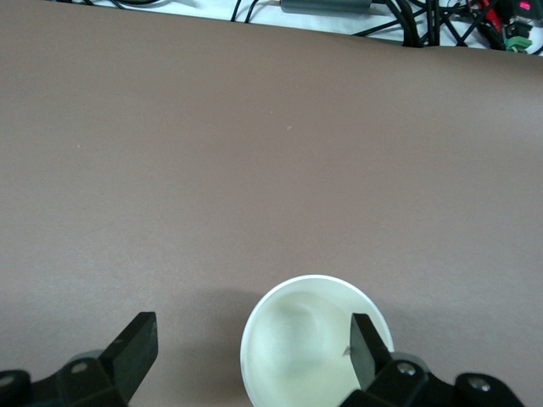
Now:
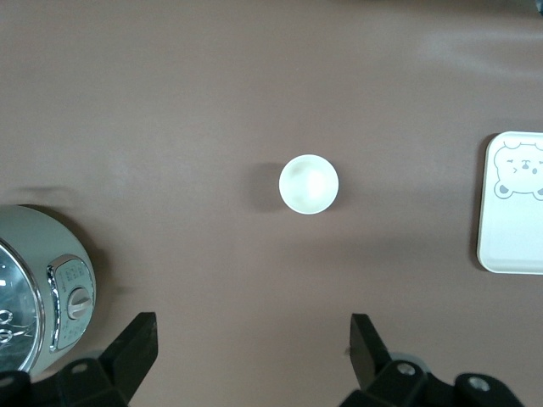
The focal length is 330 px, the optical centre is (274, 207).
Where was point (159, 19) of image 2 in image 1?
[68, 39]
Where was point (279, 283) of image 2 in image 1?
out of view
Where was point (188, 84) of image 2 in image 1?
[93, 135]
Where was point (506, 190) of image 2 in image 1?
out of view
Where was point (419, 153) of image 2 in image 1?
[514, 285]
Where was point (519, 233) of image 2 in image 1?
out of view
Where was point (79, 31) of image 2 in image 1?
out of view
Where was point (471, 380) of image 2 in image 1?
on the gripper
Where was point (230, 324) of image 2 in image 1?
out of view
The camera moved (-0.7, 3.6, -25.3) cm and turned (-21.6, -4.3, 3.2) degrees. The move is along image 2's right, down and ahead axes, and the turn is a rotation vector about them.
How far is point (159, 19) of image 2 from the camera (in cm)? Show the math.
In image 1: (68, 39)
Lens distortion: small
Corrected for the turn = (68, 39) rotated by (21.6, 4.3, -3.2) degrees = (27, -133)
Shift in y = -133 − 19 = -152 px
Pixels from centre = -133 − 207 = -340 px
Depth = (focal length × move down − pixels from centre × move ahead) / shift = (330 × 3.6 − (-340) × (-25.3)) / (-152) = (1188 − 8602) / (-152) = -7414 / (-152) = 48.8 cm
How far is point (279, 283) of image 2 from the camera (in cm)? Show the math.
In image 1: out of view, so can't triangulate
Estimated depth ≈ 51.9 cm
